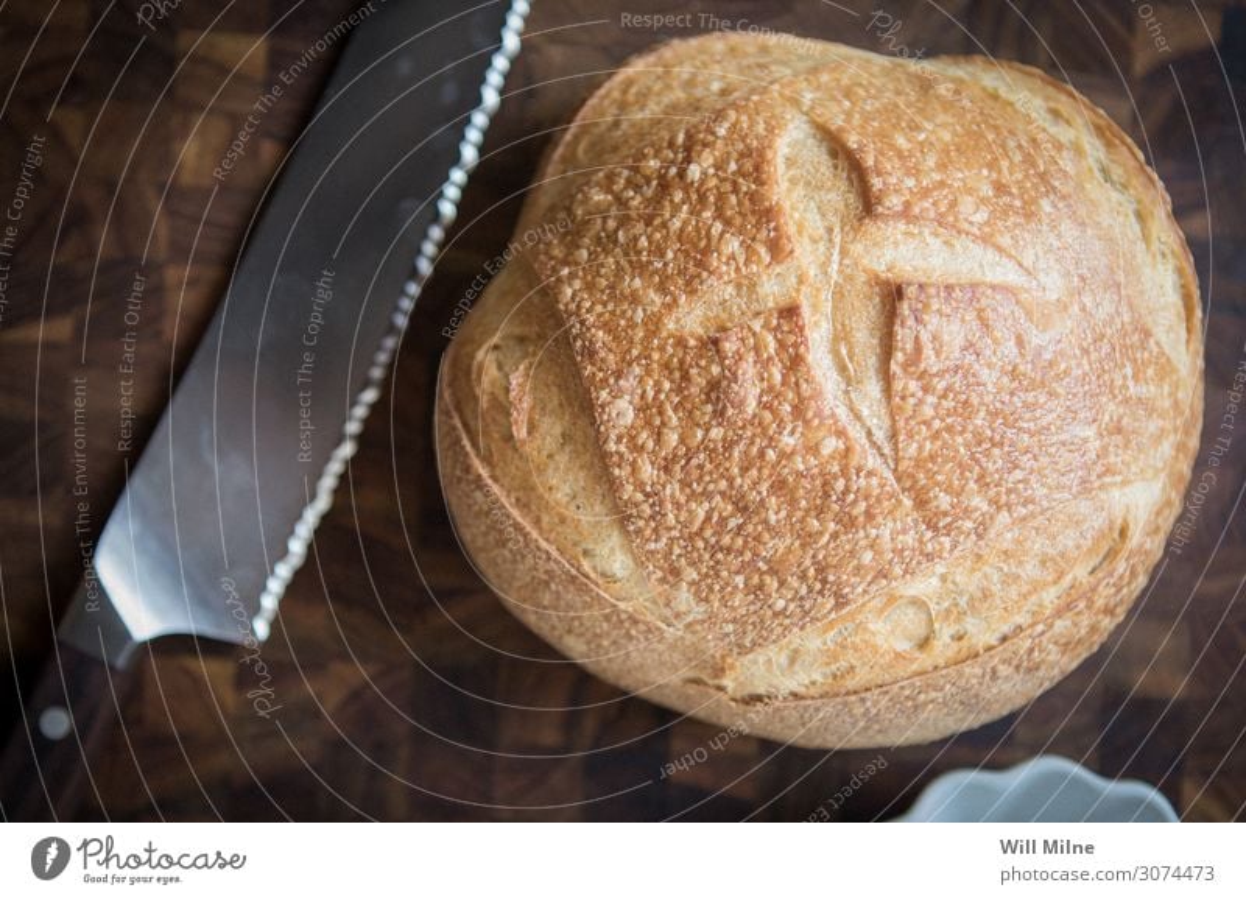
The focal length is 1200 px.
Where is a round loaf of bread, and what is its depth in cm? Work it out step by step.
Pixel: (829, 390)
Edge pixels: (443, 477), (1196, 303)
Apparent span = sqrt((1196 - 443)**2 + (477 - 303)**2) = 773 px
Actual span ~ 22.0 cm
Depth = focal length * actual span / apparent span = 1200 * 22.0 / 773 = 34.2 cm
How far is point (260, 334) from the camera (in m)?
0.360
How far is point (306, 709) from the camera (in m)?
0.383
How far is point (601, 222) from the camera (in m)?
0.340
